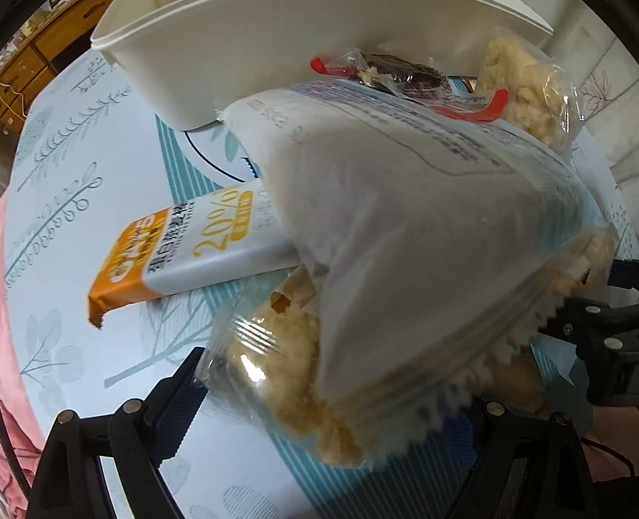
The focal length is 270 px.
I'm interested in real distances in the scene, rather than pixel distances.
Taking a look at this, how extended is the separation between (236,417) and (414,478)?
103mm

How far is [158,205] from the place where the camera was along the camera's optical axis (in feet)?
0.44

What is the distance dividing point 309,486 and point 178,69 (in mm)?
209

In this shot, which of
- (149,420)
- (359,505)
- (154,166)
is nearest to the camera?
(149,420)

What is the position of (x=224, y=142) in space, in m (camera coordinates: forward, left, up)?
(0.143, 0.055, 0.070)

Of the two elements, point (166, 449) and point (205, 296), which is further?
point (205, 296)

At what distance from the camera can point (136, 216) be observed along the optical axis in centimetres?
13.1

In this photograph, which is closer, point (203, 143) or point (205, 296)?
point (205, 296)

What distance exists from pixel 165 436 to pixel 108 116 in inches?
9.08

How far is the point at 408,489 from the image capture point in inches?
4.12

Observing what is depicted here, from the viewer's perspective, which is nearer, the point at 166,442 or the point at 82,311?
the point at 166,442

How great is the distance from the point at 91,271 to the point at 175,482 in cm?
13.7

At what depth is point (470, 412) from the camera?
0.07 metres

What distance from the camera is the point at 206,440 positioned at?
4.27 inches

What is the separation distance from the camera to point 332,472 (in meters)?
0.11

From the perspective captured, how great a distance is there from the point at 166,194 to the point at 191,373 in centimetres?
10.1

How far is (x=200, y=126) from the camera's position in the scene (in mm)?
133

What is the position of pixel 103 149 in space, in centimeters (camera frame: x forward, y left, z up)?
(14.1, 15.8, 8.6)

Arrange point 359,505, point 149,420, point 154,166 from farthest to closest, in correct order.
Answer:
1. point 154,166
2. point 359,505
3. point 149,420

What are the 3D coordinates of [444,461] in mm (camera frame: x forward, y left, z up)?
(109, -71, -111)

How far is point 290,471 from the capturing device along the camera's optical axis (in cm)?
10.7

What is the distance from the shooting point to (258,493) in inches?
4.05

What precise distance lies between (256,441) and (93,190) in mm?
188
